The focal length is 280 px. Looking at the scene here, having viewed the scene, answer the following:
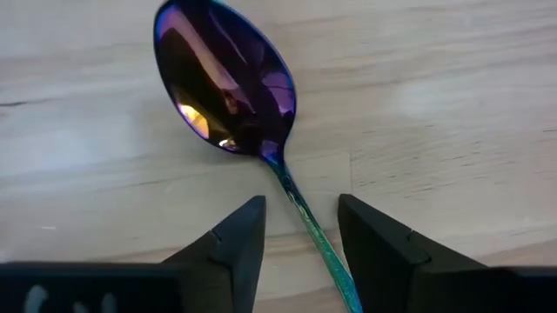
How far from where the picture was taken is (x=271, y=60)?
80mm

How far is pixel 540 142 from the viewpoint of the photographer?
0.103 m

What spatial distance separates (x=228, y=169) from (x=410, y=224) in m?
0.073

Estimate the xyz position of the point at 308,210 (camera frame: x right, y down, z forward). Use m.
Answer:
(0.010, 0.019, 0.101)

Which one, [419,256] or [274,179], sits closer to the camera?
[419,256]

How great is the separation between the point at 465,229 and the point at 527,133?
1.65 inches

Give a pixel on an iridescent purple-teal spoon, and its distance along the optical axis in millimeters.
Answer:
(224,80), 80 millimeters

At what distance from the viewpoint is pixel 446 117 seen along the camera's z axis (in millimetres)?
98

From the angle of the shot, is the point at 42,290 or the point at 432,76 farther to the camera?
the point at 432,76

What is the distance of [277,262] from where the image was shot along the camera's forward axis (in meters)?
0.110

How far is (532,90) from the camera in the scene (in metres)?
0.097

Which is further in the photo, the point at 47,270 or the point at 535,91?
the point at 535,91

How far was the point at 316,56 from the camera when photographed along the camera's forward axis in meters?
0.087

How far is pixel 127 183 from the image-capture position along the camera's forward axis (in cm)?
9.6

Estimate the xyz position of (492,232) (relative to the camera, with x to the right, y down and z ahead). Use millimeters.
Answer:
(86, 30, 113)

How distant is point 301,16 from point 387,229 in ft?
0.217

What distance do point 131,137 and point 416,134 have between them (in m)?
0.096

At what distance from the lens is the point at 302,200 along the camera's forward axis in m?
0.099
